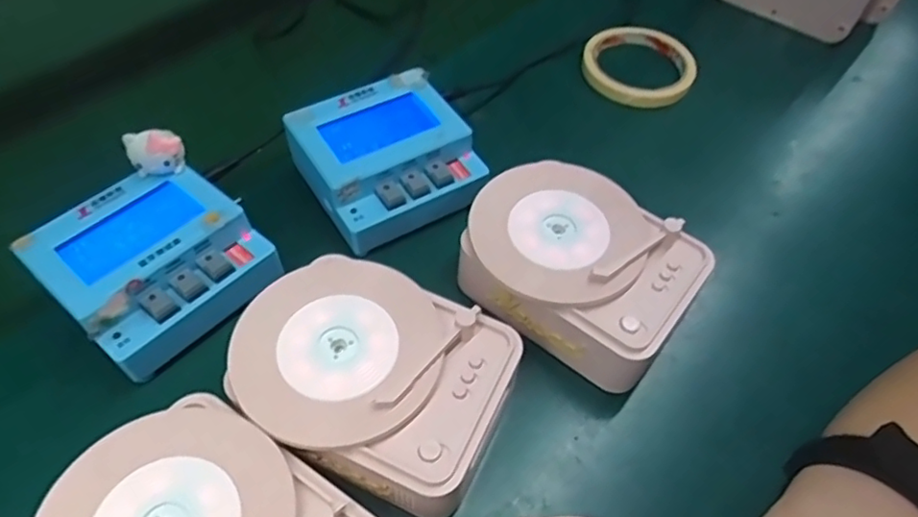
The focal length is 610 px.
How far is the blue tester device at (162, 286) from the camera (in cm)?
34.5
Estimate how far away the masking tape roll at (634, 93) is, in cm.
51.5
